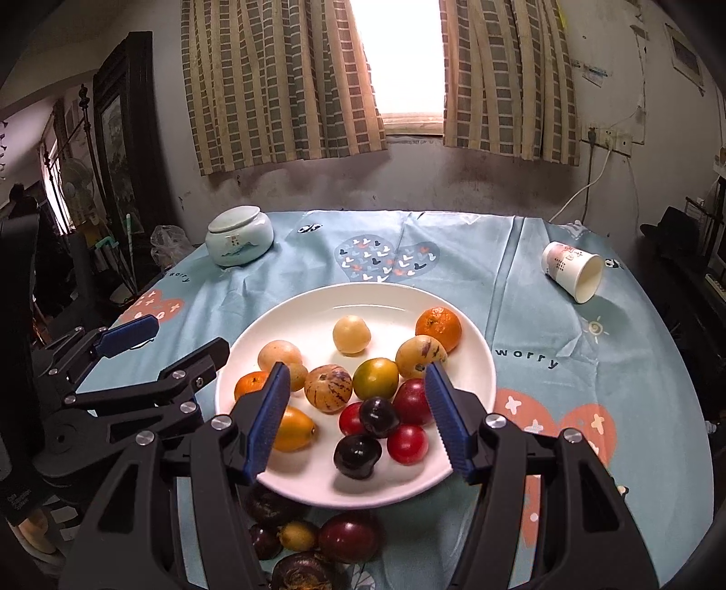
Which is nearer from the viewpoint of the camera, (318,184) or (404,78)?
(404,78)

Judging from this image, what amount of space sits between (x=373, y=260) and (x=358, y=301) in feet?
0.40

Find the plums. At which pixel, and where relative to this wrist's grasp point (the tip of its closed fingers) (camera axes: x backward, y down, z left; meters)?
(379, 416), offset (-0.048, 0.045, -0.013)

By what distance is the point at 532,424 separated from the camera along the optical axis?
191mm

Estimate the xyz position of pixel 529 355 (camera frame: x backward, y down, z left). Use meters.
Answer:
(-0.253, 0.062, -0.181)

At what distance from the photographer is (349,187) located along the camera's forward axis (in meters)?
1.05

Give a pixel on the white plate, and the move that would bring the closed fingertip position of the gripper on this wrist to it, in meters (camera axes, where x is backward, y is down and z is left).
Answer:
(282, 318), offset (-0.190, -0.011, 0.092)

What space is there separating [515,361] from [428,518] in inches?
6.94

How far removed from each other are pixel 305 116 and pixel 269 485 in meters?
0.94

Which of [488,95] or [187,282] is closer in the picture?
[187,282]

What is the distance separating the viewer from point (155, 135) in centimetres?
103.9

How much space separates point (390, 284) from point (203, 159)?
47.53 inches

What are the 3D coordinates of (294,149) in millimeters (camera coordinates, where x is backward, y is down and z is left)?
(-893, -534, 236)

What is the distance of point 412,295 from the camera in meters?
0.32

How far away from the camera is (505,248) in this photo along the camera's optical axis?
0.42 m

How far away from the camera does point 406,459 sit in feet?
0.57

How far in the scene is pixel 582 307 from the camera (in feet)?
0.95

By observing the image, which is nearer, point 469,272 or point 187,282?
point 469,272

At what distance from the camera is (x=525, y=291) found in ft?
1.09
